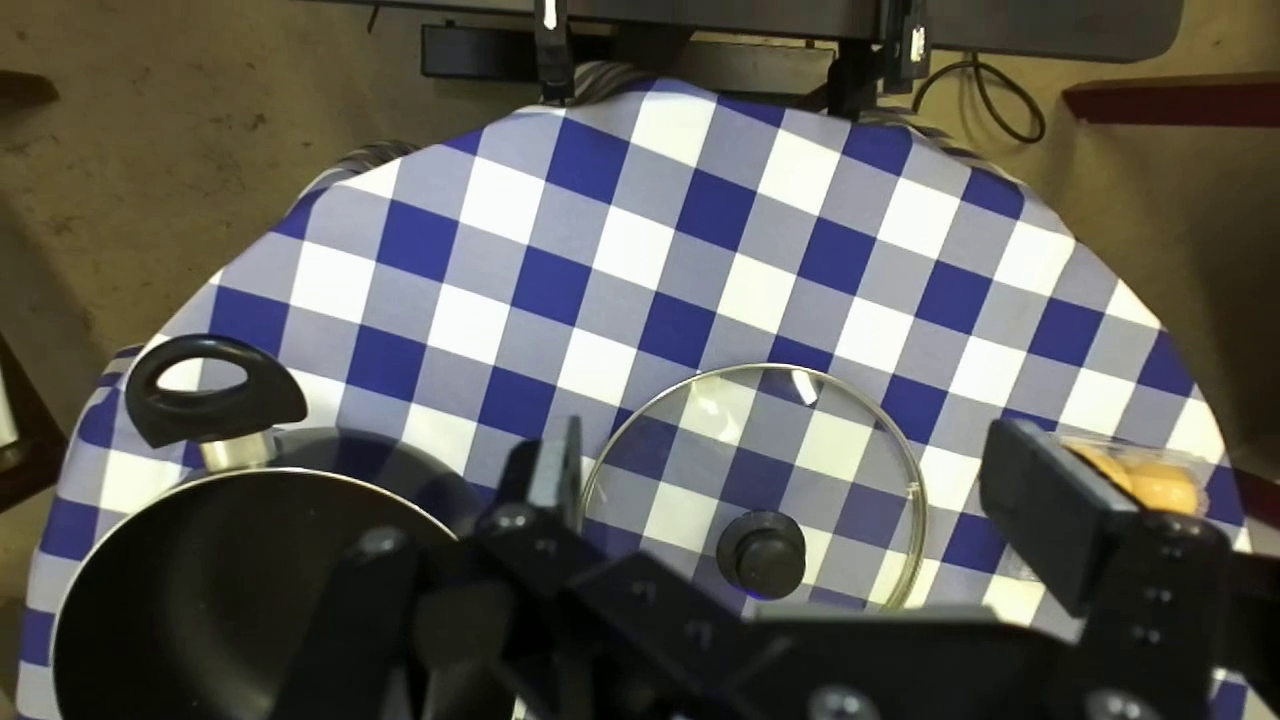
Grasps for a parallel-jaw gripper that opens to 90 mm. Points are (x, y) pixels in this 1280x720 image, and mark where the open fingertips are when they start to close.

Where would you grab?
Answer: [[704, 570], [810, 517]]

